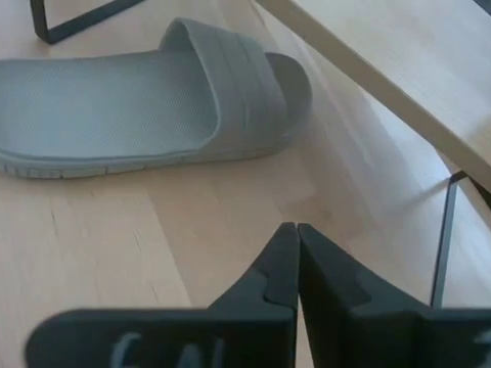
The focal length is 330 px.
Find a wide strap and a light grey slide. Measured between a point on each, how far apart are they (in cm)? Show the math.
Wide strap: at (248, 95), depth: about 24.3 cm
Light grey slide: at (203, 100), depth: about 25.7 cm
Difference in the image plane: about 3.6 cm
Depth difference = 25.7 - 24.3 = 1.4 cm
Distance = sqrt(difference in the image plane^2 + depth difference^2) = sqrt(3.6^2 + 1.4^2) = 3.9 cm
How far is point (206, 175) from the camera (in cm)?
26.2
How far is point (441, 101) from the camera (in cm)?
17.4
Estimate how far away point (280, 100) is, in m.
0.267
